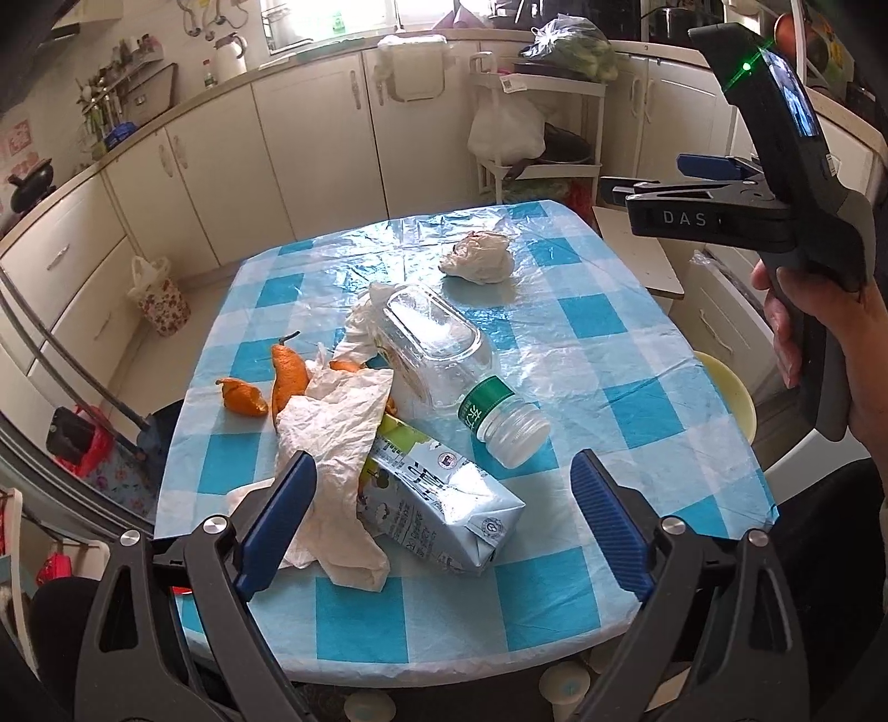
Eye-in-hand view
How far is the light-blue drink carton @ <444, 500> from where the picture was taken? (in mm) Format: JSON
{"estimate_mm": 167}
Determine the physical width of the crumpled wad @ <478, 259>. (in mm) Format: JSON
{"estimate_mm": 74}
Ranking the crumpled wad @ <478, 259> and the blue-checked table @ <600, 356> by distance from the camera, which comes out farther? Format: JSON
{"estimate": "crumpled wad"}
